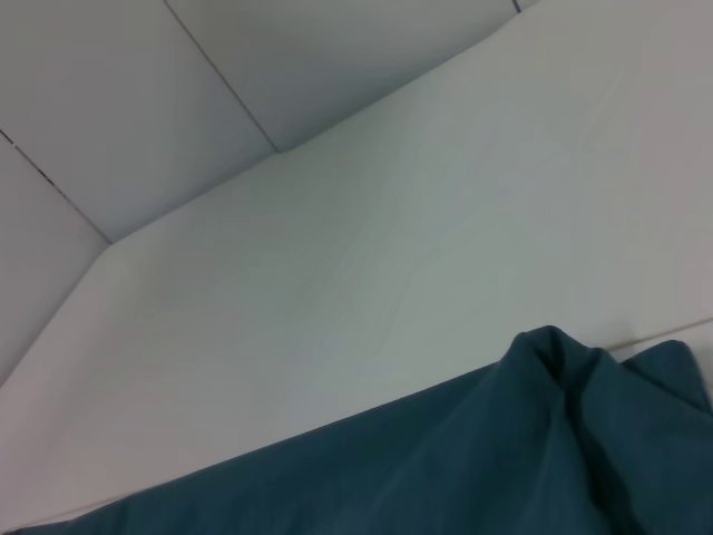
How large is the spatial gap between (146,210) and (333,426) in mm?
807

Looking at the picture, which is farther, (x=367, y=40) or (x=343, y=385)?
(x=367, y=40)

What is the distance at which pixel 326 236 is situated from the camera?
26.92 inches

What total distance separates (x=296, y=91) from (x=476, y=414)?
726mm

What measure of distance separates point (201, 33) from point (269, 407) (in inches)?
24.13

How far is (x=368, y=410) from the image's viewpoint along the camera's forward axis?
428 mm

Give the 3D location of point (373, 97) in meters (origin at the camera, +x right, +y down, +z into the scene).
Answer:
(0.014, -0.237, 0.930)

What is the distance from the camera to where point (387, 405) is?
16.44 inches

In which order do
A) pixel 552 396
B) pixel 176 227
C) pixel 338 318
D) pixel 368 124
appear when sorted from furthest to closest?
pixel 176 227, pixel 368 124, pixel 338 318, pixel 552 396

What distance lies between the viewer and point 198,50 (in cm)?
94.2

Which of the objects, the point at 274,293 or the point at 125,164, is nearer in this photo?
the point at 274,293

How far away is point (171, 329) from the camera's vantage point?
0.746 m

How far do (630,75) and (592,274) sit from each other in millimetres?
241

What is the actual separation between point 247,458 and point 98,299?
61.8cm

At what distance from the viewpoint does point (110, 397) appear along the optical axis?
0.707 meters

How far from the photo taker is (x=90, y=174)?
1121 millimetres

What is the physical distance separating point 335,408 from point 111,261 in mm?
791

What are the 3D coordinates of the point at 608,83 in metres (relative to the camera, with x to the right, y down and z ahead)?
(0.207, -0.157, 0.574)

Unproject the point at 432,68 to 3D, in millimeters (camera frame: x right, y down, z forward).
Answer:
(91, -263, 887)

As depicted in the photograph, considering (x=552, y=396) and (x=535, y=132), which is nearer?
(x=552, y=396)

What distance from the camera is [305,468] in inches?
17.16

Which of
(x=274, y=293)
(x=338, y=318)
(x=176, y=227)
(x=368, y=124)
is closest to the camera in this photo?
(x=338, y=318)

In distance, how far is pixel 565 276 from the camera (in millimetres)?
422
